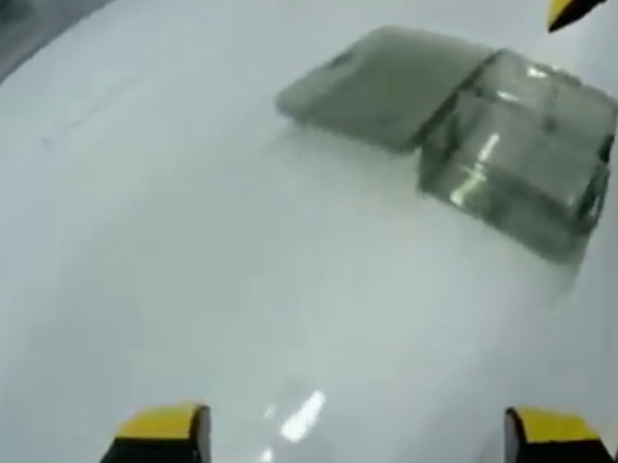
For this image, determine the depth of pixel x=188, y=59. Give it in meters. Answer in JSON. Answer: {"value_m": 0.407}
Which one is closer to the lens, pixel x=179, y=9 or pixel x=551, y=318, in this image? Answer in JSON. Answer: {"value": "pixel x=551, y=318"}
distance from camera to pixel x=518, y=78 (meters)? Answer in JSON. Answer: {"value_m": 0.269}
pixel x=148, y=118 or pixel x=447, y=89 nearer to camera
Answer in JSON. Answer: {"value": "pixel x=447, y=89"}
